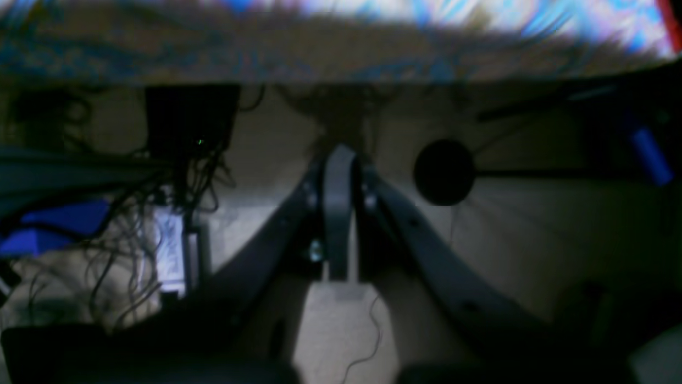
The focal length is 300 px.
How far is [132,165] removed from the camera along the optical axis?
471mm

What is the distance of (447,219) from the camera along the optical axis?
103.1 cm

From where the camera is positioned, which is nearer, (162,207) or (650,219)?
(162,207)

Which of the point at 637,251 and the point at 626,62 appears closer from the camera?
the point at 626,62

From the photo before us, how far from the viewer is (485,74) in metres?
0.227

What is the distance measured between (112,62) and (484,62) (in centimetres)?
24.3

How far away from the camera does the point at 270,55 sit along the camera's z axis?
0.187m

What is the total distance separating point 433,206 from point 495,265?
357 millimetres

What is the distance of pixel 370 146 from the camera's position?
0.976 meters

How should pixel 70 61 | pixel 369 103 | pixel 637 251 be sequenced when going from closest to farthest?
pixel 70 61
pixel 369 103
pixel 637 251

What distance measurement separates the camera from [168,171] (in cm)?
59.4

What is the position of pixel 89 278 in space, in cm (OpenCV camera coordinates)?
(-67.0, 23.0, 80.7)

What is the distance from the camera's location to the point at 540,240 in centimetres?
114.6

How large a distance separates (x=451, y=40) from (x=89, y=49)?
20.2cm

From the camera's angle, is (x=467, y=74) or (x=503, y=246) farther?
(x=503, y=246)

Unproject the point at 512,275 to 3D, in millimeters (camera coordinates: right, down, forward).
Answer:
(651, 316, 1128)

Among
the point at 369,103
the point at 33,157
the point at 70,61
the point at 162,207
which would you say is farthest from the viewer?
the point at 369,103

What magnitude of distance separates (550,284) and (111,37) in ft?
4.817

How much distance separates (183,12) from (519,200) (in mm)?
1219

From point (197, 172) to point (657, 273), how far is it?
1.960 metres

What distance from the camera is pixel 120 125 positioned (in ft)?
2.588

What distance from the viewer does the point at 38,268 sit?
78.7 cm

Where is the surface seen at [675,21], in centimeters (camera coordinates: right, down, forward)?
(23.4, -12.0, 20.2)
